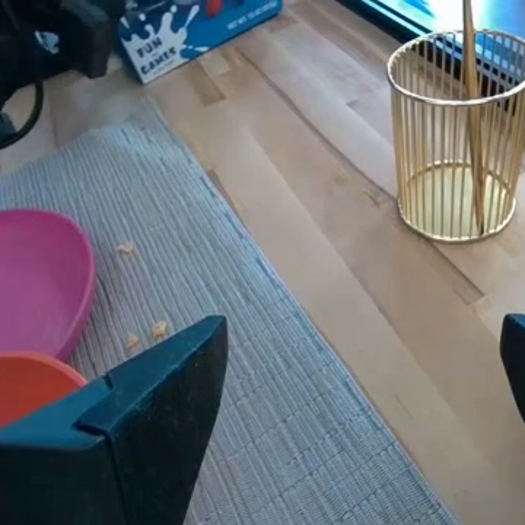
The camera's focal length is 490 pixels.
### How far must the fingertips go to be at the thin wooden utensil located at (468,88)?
My estimate: 0.215 meters.

